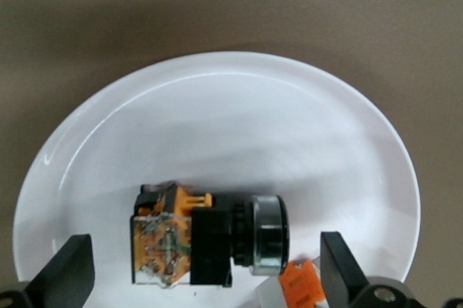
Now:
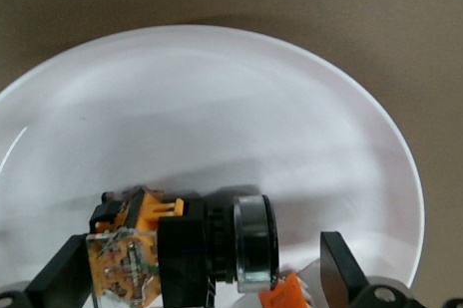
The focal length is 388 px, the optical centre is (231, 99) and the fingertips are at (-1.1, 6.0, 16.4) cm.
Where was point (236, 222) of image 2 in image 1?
[256, 216]
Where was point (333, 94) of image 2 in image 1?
[340, 102]
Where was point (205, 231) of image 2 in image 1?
[229, 222]
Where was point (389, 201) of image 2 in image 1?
[388, 195]
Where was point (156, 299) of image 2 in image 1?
[184, 275]
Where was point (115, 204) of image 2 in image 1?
[154, 194]
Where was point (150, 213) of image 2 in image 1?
[184, 203]
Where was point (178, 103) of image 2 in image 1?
[211, 112]
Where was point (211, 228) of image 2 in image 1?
[234, 219]
